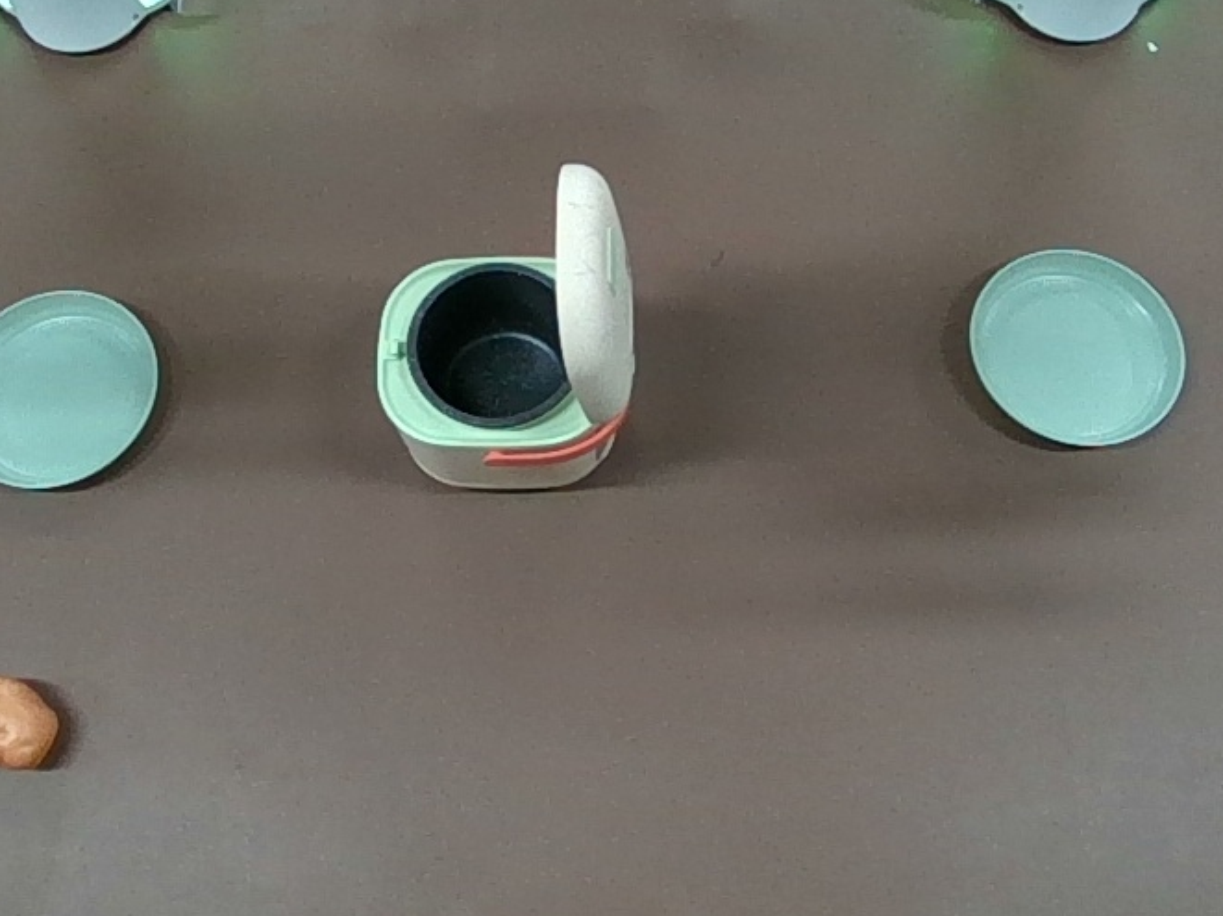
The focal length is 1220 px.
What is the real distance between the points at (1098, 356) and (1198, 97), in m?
0.33
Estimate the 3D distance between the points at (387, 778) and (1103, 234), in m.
0.85
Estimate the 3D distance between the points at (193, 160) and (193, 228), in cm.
8.2
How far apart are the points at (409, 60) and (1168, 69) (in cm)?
78.3
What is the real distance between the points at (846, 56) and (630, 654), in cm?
67.0
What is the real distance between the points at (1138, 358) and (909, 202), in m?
0.26
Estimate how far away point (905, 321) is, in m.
1.17
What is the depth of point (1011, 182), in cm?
121.4
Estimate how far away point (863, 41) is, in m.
1.28
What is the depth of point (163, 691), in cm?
105.7
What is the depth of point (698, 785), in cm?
101.9
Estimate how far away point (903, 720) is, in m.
1.03
